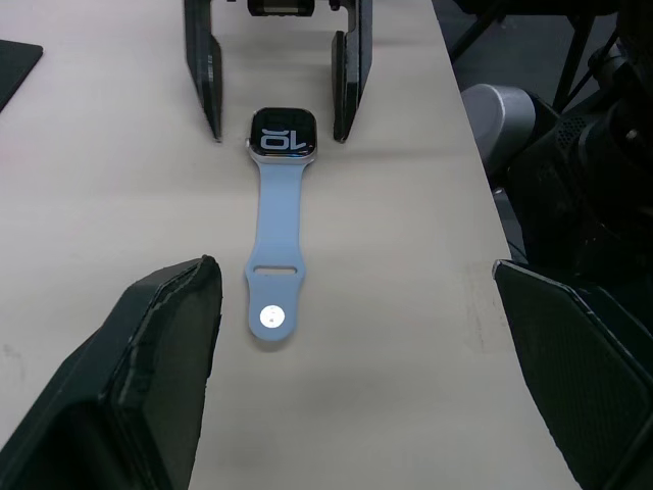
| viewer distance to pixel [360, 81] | 0.213 meters. |
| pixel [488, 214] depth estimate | 0.242 meters. |
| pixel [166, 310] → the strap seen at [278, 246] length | 0.120 meters. |
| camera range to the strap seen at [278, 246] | 0.186 meters. |
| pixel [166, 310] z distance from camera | 0.067 meters. |
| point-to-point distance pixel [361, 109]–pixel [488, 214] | 0.098 meters. |
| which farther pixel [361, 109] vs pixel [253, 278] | Pixel [361, 109]. |
